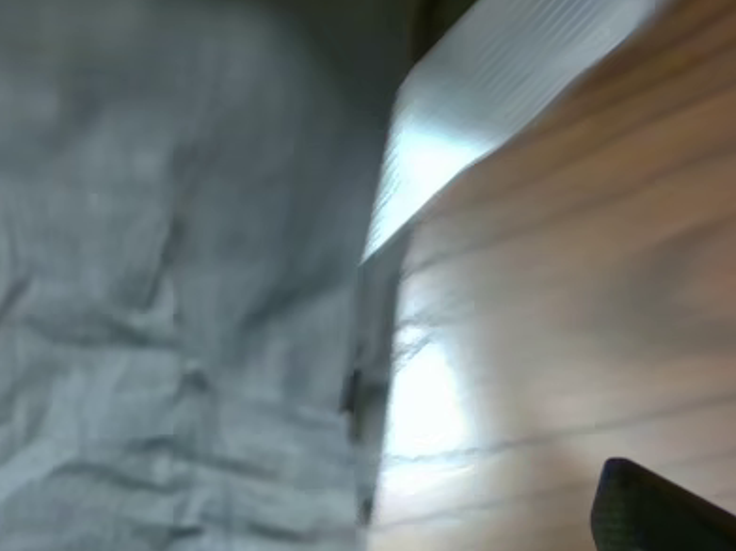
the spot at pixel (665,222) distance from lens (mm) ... 166
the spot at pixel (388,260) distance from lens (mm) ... 172
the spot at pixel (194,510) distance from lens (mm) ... 210
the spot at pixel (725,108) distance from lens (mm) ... 154
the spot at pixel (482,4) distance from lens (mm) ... 147
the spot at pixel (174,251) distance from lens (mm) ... 172
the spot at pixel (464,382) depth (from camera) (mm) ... 186
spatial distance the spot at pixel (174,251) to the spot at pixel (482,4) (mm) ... 103
